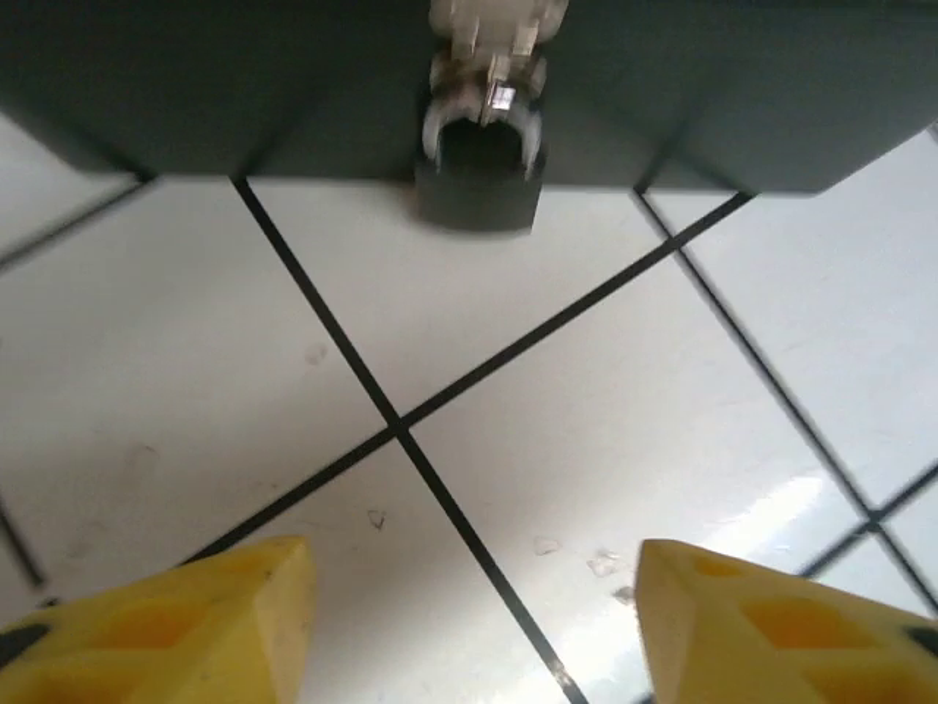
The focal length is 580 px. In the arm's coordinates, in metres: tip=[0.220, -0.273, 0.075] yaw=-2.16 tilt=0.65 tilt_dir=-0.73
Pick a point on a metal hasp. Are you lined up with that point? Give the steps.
Metal hasp: pixel (479, 150)
Going straight down, the gripper lands at: (447, 523)
Gap right in the image ≈ 0.004 m
Gap up in the image ≈ 0.089 m
Image right, in the arm's axes = (cos(yaw), sin(yaw)) = (cos(-2.16), sin(-2.16)) = (-0.556, -0.831)
Image up, in the arm's axes = (-sin(yaw), cos(yaw)) = (0.831, -0.556)
Move = gap right × image right + gap up × image up = 0.004 × (-0.556, -0.831) + 0.089 × (0.831, -0.556) = (0.072, -0.053) m
New position = tip + move = (0.220, -0.273) + (0.072, -0.053) = (0.292, -0.326) m
Length of the move = √(0.072² + (-0.053)²) = 0.089 m
Lined up (within 0.02 m)? 0.089 ≥ 0.02, so no
